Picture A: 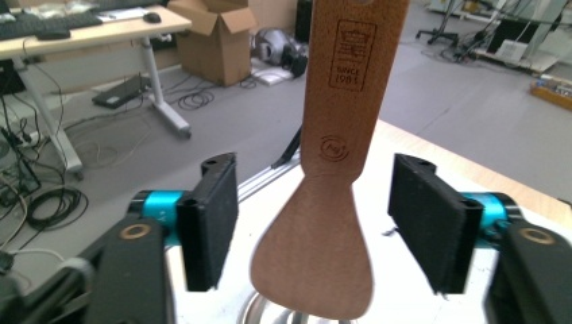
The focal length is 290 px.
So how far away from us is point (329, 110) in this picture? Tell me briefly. Around 0.111 meters.
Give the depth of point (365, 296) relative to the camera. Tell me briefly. I'd say 0.146 meters.
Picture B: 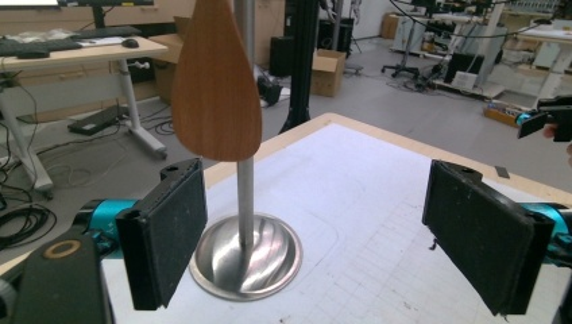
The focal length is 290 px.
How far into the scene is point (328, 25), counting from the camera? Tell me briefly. Around 3.726 meters.
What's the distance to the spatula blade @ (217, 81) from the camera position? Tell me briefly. It's about 0.212 meters away.
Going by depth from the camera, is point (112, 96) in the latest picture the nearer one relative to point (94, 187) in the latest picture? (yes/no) No.
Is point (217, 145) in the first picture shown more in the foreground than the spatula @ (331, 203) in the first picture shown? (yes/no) No.
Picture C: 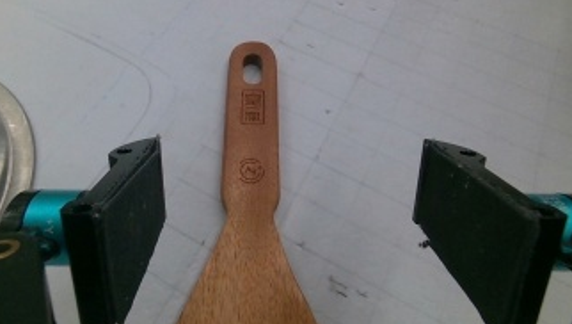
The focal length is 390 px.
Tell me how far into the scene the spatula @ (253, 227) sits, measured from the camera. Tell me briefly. 0.154 meters, roughly.
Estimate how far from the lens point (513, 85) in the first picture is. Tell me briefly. Roughly 2.661 meters.
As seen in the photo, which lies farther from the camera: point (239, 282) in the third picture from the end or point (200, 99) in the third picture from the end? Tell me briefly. The more distant is point (200, 99) in the third picture from the end.
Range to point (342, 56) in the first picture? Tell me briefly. About 0.102 meters from the camera.
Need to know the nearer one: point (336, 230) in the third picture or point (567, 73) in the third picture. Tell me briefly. Point (336, 230) in the third picture is nearer.
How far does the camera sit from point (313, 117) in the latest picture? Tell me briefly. Somewhere near 0.191 meters.
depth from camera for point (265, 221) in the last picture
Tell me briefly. Approximately 0.156 meters.
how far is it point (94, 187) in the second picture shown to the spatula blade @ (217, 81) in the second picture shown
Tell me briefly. My estimate is 1.594 meters.
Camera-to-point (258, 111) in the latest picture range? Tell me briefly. Roughly 0.179 meters from the viewpoint.
